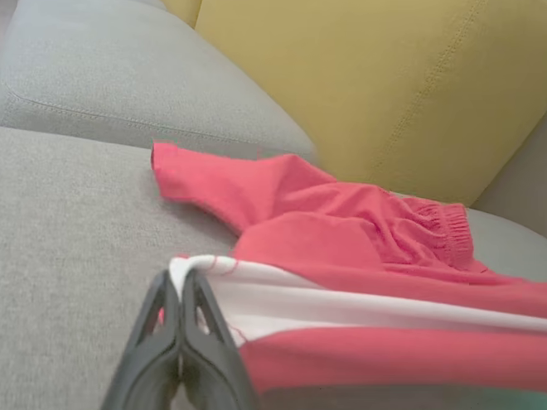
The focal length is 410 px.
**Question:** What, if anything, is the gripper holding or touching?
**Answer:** The gripper is pinching the edge of a pinkish-red and white piece of clothing.

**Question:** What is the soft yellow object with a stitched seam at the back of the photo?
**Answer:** It looks like a cushion on the sofa.

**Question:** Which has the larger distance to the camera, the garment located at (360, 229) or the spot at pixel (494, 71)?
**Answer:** the spot at pixel (494, 71)

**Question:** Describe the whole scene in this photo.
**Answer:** A gripper at the bottom of the view is pinching a pinkish-red garment with a white section. The garment is partly lying on a light grey upholstered seat, with its near part pulled toward the right. Behind it are a yellow cushion and more grey upholstery.

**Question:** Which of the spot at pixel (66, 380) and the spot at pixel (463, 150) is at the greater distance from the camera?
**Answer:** the spot at pixel (463, 150)

